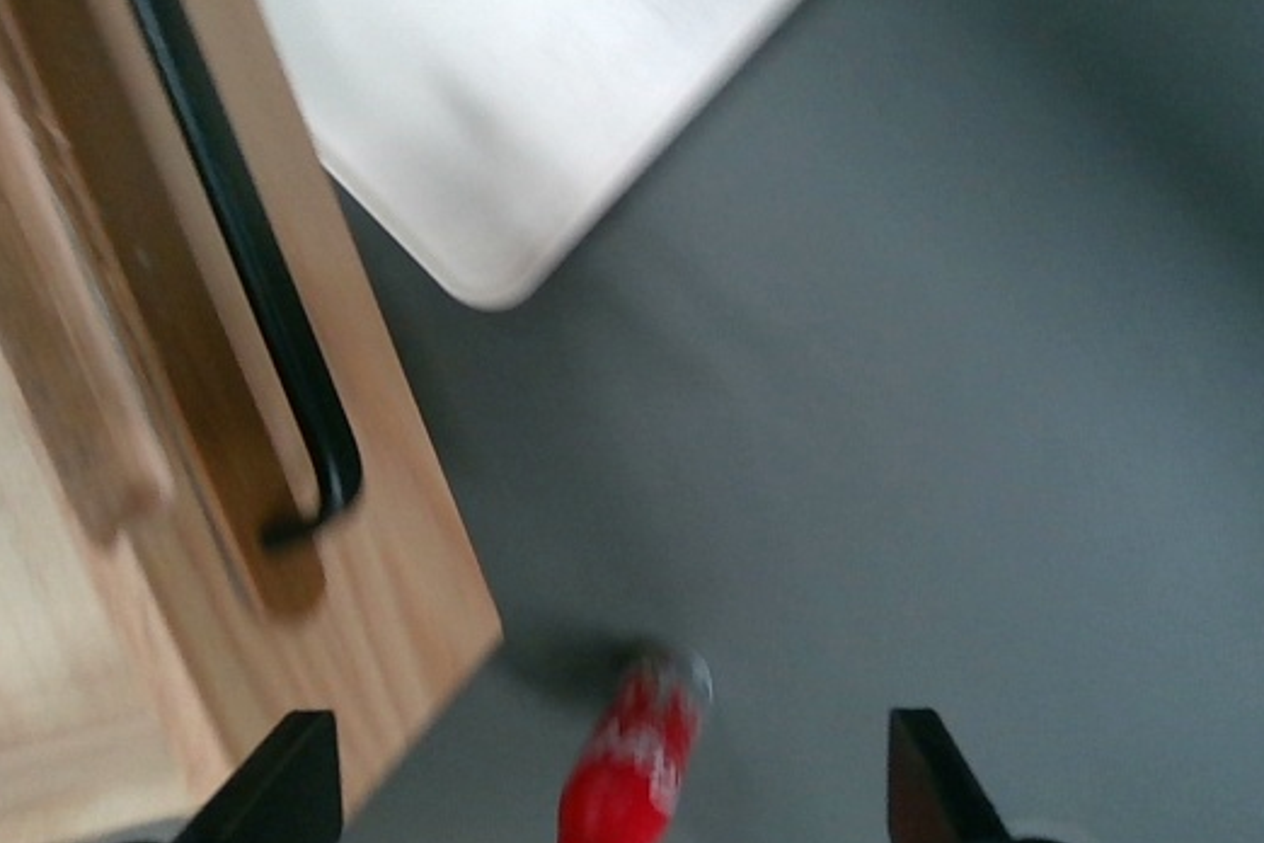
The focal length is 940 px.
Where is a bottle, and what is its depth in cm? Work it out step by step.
Pixel: (628, 781)
Endpoints: (568, 780), (665, 829)
Apparent size = sqrt((665 - 568)^2 + (829 - 780)^2) = 109 px
True size ≈ 5.0 cm
Distance = focal length * true size / apparent size = 940 * 5.0 / 109 = 43.1 cm
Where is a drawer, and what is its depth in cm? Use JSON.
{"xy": [95, 444], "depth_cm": 21.0}
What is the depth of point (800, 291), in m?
0.473
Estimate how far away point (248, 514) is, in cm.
24.1
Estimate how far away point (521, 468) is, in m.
0.531
